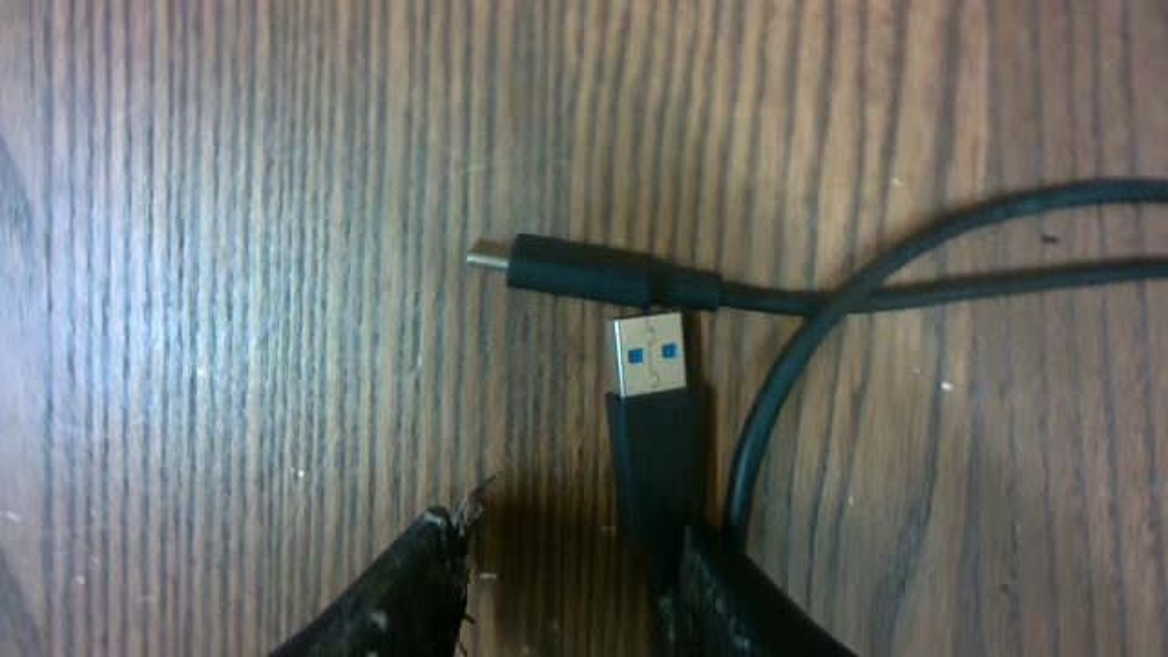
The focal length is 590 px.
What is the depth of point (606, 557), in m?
0.11
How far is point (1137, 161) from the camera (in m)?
0.10
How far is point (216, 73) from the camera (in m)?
0.10
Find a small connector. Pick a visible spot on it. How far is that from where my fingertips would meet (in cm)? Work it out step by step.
Where the fingertips would meet: pixel (577, 543), depth ≈ 9.5 cm
Small connector: pixel (646, 338), depth ≈ 9.8 cm
Ahead = object depth − fingertip depth = 9.8 − 9.5 = 0.3 cm
Right of the fingertips ≈ 1.2 cm
Down from the fingertips ≈ -3.3 cm
Distance = √(ahead² + right² + down²) = √(0.3² + 1.2² + (-3.3)²) = 3.5 cm
